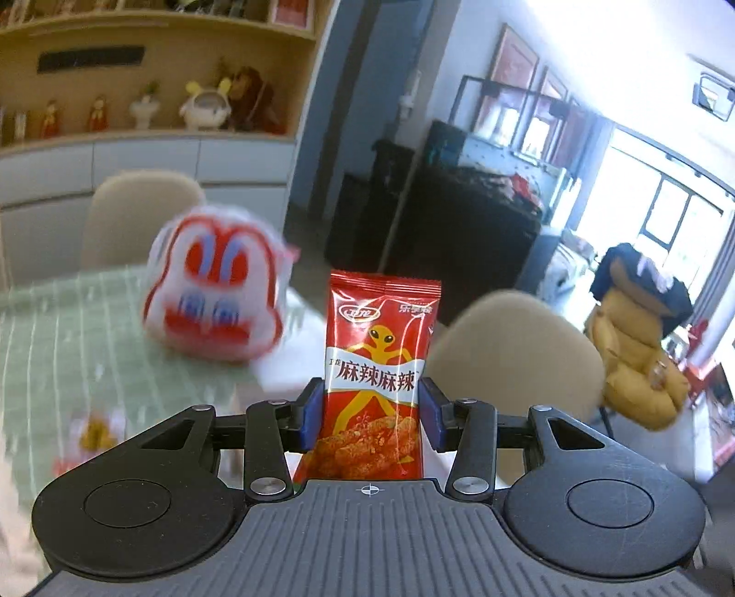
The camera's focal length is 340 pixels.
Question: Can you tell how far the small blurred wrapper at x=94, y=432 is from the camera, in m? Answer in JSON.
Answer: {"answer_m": 0.28}

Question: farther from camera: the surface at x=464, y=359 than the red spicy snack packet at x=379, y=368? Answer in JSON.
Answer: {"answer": true}

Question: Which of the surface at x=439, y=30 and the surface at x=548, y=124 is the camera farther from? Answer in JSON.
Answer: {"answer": "surface at x=548, y=124"}

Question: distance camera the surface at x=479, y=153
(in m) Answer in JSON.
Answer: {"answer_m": 2.10}

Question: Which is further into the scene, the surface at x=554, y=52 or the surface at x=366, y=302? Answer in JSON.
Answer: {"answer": "surface at x=554, y=52"}

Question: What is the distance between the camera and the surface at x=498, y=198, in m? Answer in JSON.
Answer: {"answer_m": 1.88}

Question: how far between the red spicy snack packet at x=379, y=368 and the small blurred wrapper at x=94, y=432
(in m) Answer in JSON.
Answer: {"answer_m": 0.37}

